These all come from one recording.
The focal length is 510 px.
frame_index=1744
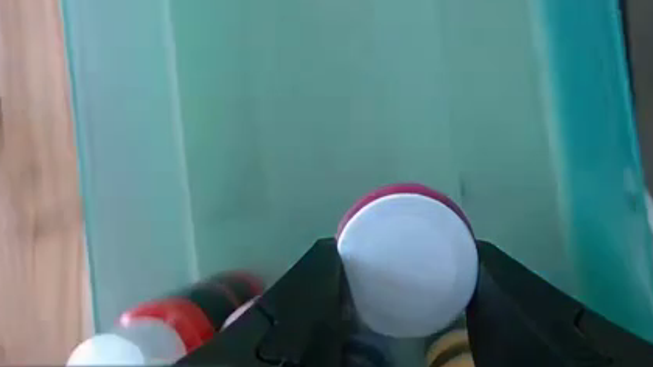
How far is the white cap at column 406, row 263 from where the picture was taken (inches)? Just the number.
3.7
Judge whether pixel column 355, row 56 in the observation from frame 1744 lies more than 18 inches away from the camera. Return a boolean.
false
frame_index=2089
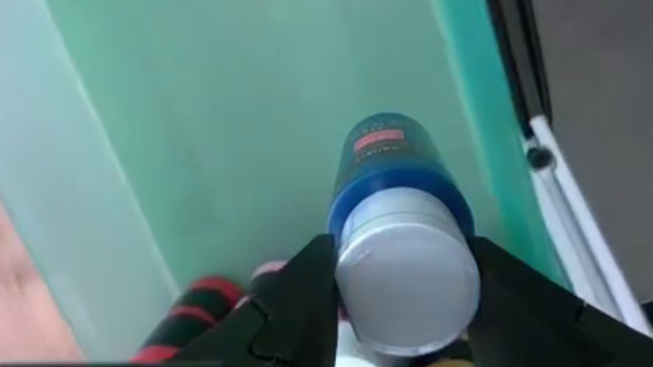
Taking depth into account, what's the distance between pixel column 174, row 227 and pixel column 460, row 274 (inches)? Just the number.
7.8
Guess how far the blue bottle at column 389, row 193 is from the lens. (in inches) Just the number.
4.1
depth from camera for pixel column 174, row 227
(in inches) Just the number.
10.2
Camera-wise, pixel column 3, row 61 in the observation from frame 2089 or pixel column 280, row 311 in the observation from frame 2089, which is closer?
pixel column 280, row 311 in the observation from frame 2089
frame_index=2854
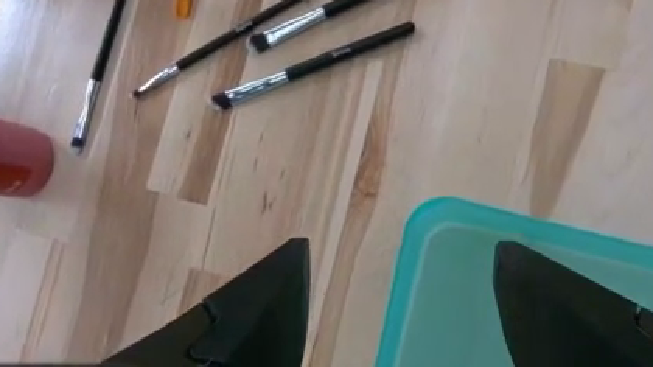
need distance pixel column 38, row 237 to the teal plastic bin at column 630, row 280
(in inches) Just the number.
14.5
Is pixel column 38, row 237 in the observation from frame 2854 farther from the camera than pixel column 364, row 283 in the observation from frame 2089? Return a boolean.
true
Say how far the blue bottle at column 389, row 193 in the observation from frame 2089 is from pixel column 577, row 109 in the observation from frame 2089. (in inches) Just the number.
30.4
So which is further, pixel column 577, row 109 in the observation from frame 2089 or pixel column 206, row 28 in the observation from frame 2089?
pixel column 577, row 109 in the observation from frame 2089
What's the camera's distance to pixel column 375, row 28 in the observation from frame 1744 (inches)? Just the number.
9.1
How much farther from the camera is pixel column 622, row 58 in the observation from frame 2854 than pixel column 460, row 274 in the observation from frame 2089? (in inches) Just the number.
7.4
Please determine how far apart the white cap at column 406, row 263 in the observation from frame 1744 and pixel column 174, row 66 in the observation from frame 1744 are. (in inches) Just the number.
7.5
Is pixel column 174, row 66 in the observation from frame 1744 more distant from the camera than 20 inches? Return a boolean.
false
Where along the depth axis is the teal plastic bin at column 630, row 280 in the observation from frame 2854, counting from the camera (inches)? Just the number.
10.3
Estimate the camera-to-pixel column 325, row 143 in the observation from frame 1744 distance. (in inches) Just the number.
9.2
